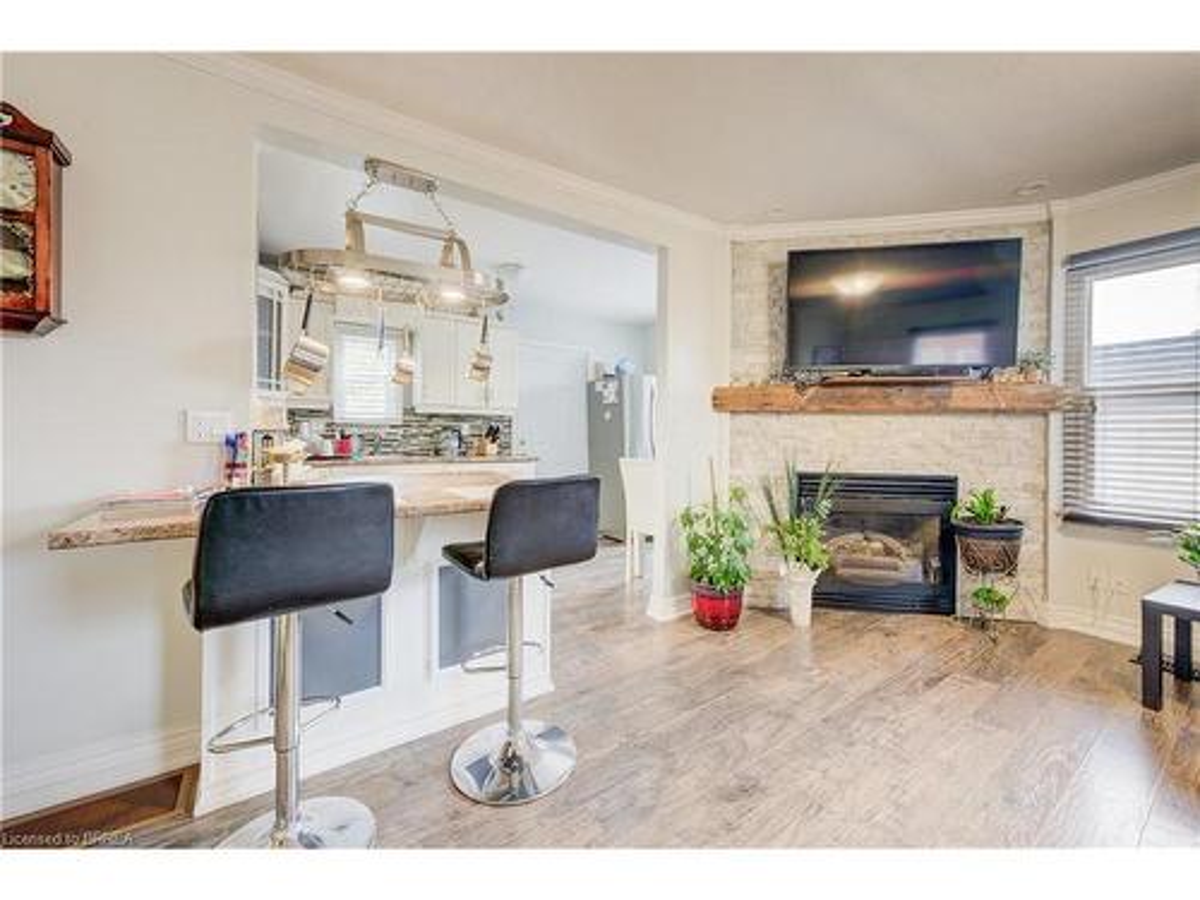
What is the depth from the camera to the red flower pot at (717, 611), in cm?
304.7
